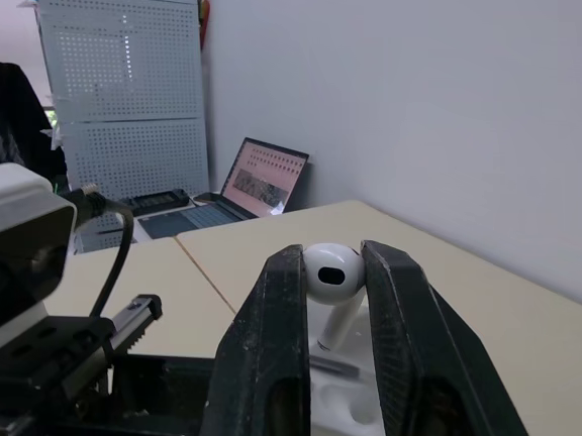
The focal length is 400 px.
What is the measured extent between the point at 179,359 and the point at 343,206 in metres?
0.705

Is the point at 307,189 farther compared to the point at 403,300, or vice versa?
the point at 307,189

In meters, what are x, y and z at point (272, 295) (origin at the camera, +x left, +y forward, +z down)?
(0.004, 0.074, 0.014)

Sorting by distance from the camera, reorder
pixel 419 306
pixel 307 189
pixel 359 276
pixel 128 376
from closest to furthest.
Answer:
pixel 419 306
pixel 359 276
pixel 128 376
pixel 307 189

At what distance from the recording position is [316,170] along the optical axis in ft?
3.110

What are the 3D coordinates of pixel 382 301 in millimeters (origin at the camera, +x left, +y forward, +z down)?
(-18, 78, 17)

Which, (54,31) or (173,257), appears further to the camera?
(54,31)

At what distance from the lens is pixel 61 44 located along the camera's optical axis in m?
1.088

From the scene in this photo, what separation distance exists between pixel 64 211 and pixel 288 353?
10.0 centimetres

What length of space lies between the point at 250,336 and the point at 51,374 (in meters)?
0.084

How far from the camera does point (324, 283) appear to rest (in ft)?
0.316

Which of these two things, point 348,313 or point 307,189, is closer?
point 348,313

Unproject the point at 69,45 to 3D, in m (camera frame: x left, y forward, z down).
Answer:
(0.620, 1.097, -0.482)

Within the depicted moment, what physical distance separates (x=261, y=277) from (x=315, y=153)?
2.888 feet

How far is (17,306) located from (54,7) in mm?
1238

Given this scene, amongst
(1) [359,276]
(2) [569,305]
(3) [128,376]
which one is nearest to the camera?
(1) [359,276]

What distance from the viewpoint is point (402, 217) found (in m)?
0.771

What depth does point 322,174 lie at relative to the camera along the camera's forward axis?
36.77 inches

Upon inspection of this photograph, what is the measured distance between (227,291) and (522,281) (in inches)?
16.75

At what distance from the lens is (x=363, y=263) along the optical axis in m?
0.099

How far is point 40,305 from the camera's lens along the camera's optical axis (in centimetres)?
13.6

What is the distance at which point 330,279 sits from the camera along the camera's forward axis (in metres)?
0.097

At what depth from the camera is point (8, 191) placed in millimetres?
114
